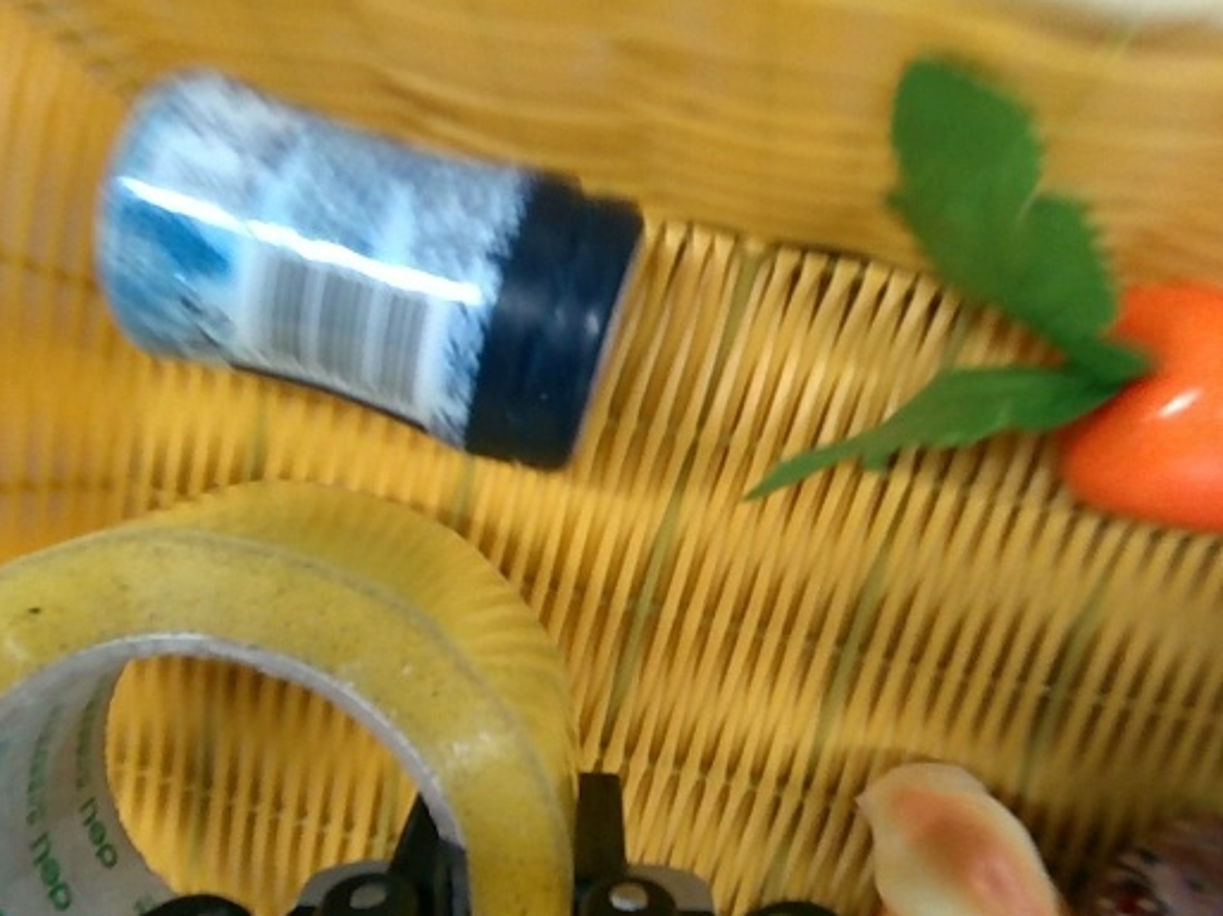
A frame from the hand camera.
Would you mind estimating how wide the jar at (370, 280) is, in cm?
My estimate is 4.1cm.
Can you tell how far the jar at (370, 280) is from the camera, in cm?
Somewhere near 13.8cm.
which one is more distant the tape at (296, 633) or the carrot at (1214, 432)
I'd go with the carrot.
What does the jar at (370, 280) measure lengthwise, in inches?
close to 3.1in
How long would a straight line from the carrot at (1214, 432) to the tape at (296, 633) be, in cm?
approx 14.3cm
